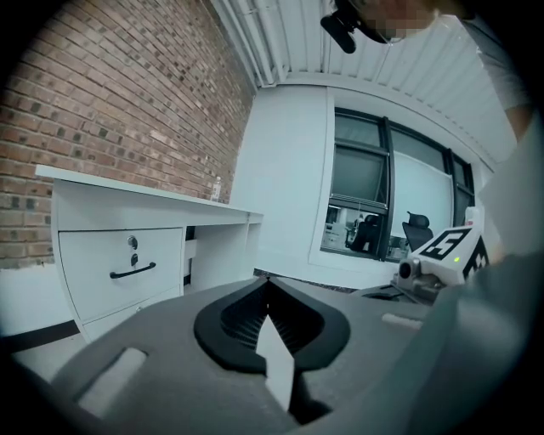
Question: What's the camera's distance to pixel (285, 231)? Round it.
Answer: In this image, the depth of pixel (285, 231) is roughly 1.4 m.

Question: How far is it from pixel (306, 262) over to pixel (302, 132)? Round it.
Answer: In the real scene, pixel (306, 262) and pixel (302, 132) are separated by 1.5 m, point to point.

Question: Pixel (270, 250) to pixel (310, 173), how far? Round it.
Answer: Measured in 3D, the distance from pixel (270, 250) to pixel (310, 173) is 1.0 m.

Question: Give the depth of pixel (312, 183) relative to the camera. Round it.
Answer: The camera is separated from pixel (312, 183) by 1.3 m.

